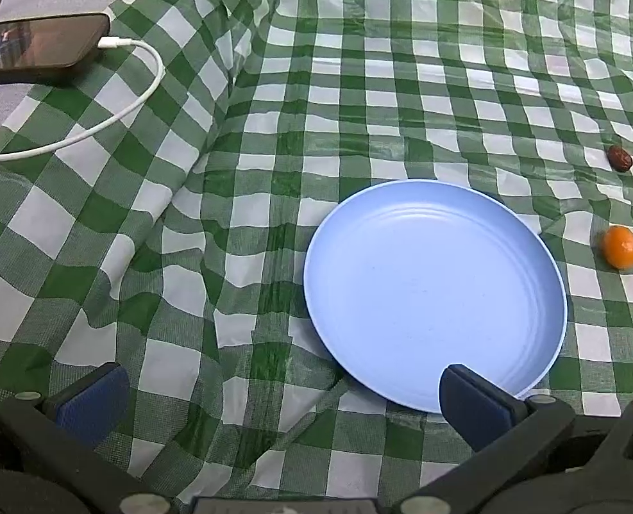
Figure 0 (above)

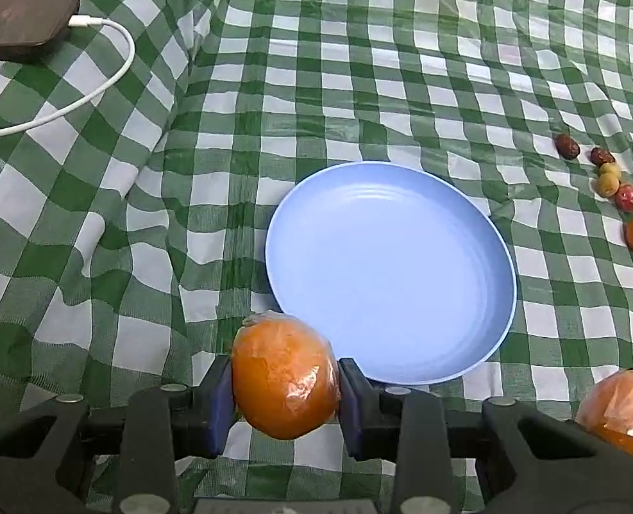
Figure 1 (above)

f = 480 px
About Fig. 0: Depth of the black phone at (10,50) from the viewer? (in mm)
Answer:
262
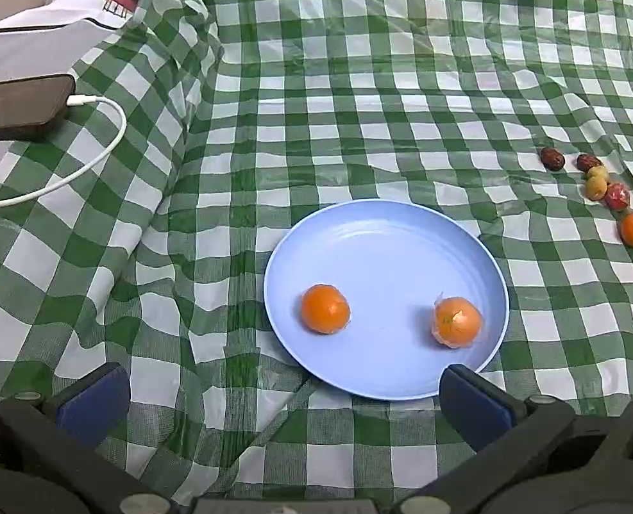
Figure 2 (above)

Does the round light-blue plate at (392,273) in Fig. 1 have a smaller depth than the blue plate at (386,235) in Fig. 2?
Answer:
yes
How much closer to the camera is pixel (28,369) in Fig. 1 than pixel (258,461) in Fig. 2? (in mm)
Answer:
116
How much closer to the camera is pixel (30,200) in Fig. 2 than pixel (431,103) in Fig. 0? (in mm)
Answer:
220
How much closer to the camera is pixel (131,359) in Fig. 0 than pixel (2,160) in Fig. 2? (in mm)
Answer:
40
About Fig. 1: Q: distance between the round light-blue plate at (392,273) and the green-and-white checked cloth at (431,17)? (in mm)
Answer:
400
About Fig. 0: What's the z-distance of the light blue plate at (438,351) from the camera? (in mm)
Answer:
326
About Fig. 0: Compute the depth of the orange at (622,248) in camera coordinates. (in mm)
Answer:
361
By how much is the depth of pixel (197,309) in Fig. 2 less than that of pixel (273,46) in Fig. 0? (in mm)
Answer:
169
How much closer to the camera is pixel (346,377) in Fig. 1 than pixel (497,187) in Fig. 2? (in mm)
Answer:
372
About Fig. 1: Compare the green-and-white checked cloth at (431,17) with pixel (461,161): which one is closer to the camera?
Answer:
pixel (461,161)
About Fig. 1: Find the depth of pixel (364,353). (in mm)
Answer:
334
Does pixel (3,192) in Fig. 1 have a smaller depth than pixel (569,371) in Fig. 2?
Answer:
yes
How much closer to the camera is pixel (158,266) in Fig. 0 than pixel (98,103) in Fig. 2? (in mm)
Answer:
63
